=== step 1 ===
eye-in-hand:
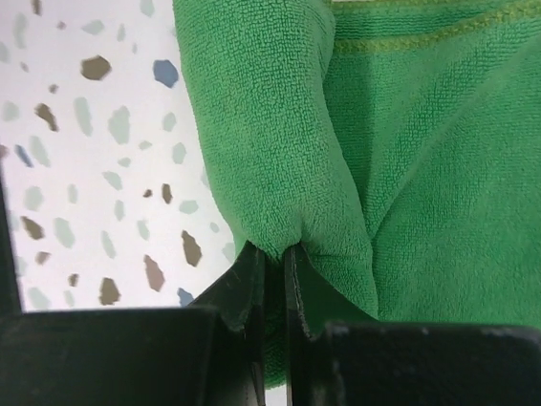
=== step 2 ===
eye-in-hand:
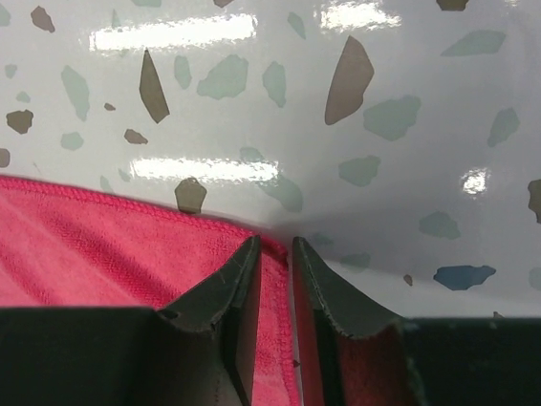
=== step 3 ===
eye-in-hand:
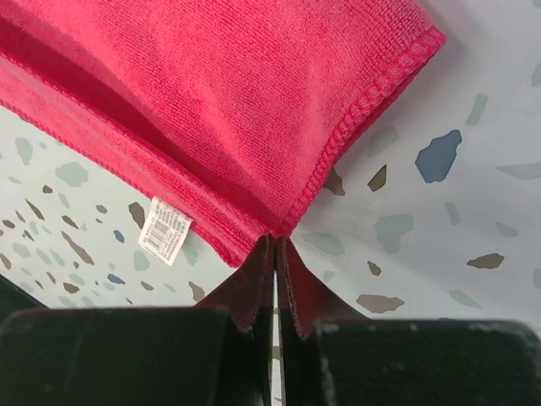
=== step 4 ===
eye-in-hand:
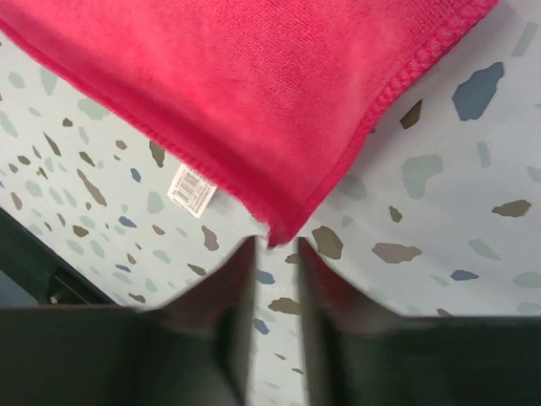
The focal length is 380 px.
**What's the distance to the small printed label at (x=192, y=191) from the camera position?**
approx. 8.7 inches

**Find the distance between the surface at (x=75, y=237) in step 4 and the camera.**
approx. 12.5 inches

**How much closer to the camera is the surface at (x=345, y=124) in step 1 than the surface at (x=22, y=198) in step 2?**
2.0 inches

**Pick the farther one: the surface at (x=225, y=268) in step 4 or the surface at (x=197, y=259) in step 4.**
the surface at (x=197, y=259) in step 4

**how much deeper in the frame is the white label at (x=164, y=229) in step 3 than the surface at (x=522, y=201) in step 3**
approx. 3.2 inches

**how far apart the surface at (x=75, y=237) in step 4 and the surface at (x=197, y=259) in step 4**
approx. 5.1 inches

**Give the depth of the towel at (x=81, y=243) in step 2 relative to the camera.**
approx. 7.6 inches

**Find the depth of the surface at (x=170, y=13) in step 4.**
approx. 5.9 inches

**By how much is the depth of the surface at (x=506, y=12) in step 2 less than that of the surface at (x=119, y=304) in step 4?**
10.0 inches

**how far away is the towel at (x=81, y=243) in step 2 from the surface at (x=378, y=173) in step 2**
approx. 5.9 inches

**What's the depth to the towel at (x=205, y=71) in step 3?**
approx. 6.0 inches

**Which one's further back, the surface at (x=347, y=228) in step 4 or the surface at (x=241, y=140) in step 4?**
the surface at (x=347, y=228) in step 4

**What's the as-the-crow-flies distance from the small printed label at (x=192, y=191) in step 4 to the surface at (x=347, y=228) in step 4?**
approx. 3.6 inches

